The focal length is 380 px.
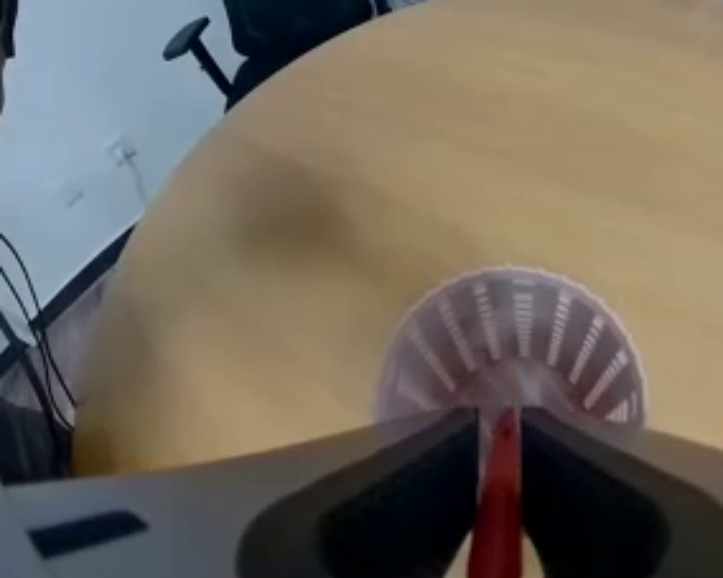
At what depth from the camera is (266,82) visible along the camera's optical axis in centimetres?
45.6

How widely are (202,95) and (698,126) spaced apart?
1652 mm

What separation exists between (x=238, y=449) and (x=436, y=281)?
6.27 inches

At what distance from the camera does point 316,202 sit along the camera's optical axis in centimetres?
31.7

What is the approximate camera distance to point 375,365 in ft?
0.77

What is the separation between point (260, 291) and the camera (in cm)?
29.1

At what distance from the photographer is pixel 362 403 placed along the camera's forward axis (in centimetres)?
22.6

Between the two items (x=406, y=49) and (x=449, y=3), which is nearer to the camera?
(x=406, y=49)

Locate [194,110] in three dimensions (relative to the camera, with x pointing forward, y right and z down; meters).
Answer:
(1.475, -0.703, -0.672)

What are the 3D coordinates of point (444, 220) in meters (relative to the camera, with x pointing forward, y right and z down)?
(0.267, 0.057, -0.048)

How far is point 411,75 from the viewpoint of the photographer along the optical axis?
37.4cm

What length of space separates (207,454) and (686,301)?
1.011 feet

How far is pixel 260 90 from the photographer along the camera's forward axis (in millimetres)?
449

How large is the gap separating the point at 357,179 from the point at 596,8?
1.372 feet

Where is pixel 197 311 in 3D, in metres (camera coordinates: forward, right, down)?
(0.302, -0.124, 0.019)

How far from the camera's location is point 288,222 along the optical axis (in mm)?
316

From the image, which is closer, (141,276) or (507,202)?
(507,202)

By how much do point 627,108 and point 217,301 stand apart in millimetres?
383

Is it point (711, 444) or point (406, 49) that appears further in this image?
point (406, 49)

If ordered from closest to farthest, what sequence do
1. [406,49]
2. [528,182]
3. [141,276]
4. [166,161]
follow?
[528,182] → [141,276] → [406,49] → [166,161]

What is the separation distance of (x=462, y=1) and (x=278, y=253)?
458 mm

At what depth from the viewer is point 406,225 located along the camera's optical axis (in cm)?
27.6

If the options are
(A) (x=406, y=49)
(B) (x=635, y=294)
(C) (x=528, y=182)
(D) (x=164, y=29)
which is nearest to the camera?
(B) (x=635, y=294)
